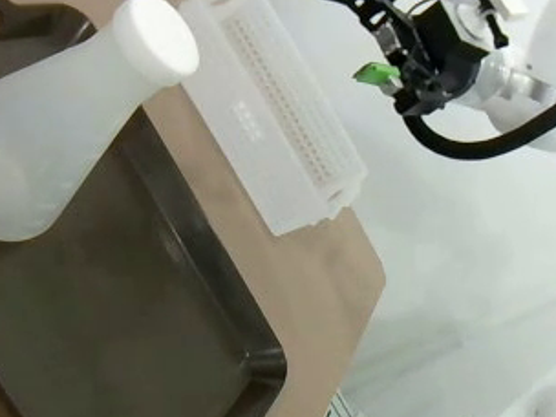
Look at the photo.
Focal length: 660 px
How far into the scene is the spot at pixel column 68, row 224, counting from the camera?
470mm.

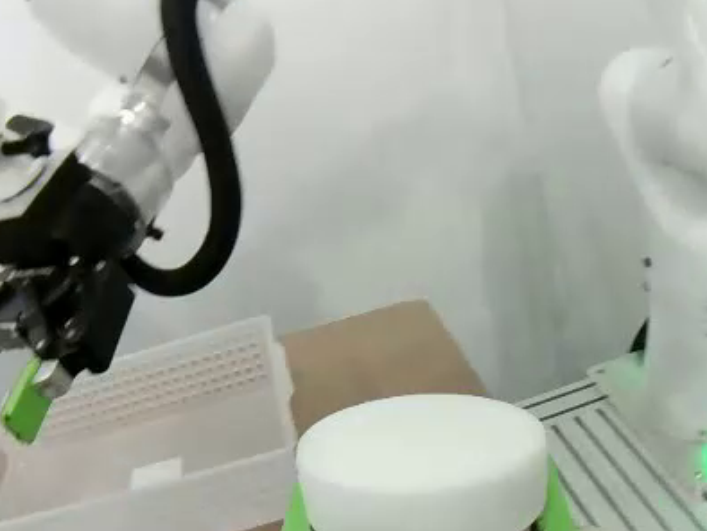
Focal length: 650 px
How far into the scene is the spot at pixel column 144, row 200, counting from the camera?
390mm.

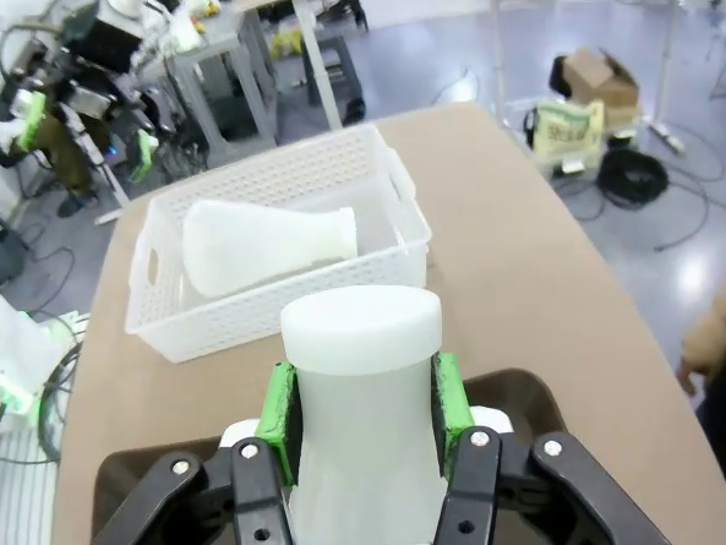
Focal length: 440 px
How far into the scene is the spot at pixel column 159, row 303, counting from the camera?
423mm.

